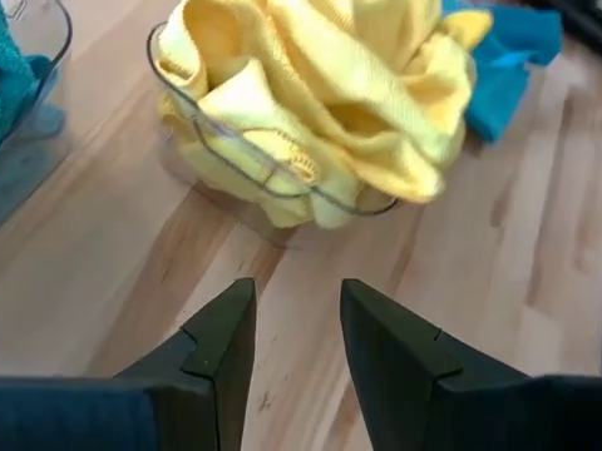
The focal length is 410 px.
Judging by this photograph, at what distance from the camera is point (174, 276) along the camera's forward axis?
27.9 cm

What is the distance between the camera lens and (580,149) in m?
0.51

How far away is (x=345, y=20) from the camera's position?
0.22 m

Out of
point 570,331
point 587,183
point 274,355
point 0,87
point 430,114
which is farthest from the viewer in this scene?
point 587,183

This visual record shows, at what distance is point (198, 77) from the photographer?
0.640 ft

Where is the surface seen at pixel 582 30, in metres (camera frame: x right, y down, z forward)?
(0.385, -0.268, 0.591)

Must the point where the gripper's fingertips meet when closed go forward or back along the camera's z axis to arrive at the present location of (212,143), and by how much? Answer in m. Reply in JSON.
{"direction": "forward", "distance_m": 0.114}

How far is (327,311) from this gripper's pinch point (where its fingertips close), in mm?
210

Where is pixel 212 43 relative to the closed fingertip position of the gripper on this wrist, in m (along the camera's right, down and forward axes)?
(-0.045, -0.111, 0.089)

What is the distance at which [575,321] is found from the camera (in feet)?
1.33

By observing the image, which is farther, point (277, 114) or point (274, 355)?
point (274, 355)

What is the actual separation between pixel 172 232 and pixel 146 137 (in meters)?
0.08

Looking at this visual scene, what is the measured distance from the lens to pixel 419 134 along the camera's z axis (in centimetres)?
23.2

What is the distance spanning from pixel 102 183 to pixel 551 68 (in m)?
0.56

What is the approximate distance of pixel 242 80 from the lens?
0.20 meters

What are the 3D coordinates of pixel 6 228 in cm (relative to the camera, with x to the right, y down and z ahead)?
(-19.3, 0.2, 24.8)

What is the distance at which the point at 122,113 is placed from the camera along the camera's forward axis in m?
0.31

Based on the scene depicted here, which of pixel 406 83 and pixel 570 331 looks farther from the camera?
pixel 570 331

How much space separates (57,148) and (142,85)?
86mm

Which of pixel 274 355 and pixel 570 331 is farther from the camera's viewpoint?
pixel 570 331

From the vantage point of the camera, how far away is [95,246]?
0.27 meters

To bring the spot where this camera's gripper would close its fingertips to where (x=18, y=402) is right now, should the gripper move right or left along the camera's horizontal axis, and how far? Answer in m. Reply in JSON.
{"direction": "left", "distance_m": 0.025}

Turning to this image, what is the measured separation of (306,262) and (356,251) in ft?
0.15

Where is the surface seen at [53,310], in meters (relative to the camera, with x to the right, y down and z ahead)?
(-0.157, 0.054, 0.243)

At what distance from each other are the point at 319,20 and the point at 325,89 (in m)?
0.04

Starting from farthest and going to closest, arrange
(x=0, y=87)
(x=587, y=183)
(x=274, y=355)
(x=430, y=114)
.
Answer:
(x=587, y=183)
(x=274, y=355)
(x=430, y=114)
(x=0, y=87)

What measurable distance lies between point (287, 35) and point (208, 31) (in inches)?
1.80
